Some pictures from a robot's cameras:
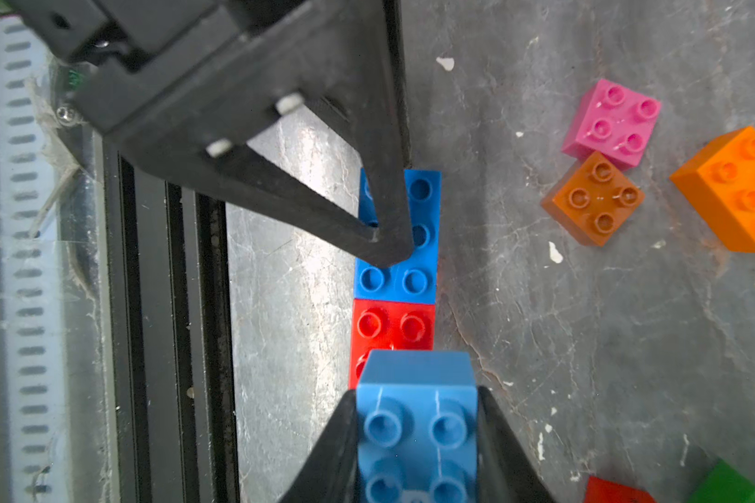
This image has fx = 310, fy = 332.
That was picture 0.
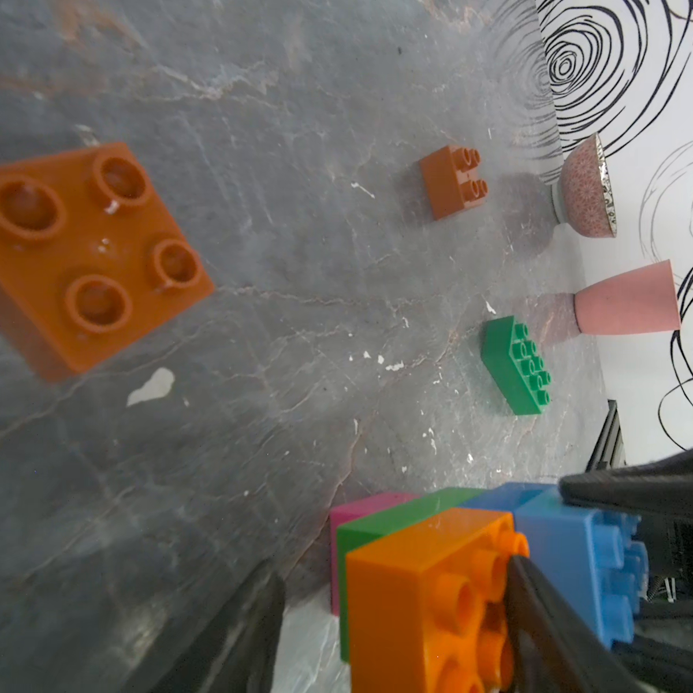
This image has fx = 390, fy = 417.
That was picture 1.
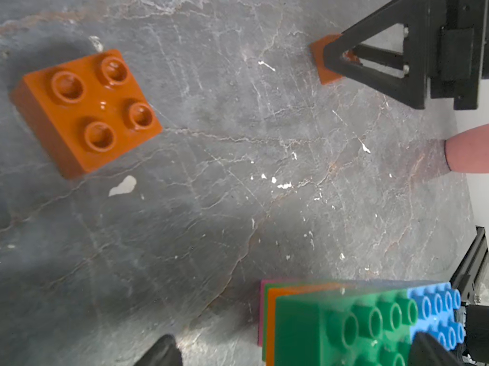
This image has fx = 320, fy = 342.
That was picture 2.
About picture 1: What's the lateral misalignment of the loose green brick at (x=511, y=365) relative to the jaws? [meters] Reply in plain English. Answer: I need to move sideways to line up with the loose green brick at (x=511, y=365), and the move is 0.077 m right.
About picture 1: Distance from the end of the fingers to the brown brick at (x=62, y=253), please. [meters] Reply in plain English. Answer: Distance from the claw tips to the brown brick at (x=62, y=253) is estimated at 0.091 m.
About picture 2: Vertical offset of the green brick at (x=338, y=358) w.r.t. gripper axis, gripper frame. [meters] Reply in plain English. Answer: The gripper's vertical error to the green brick at (x=338, y=358), expressed in its own frame, is 0.004 m down.
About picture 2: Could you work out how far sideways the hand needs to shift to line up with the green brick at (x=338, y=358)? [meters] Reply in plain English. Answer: To be in line with the green brick at (x=338, y=358), the fingertips should slide 0.014 m right.
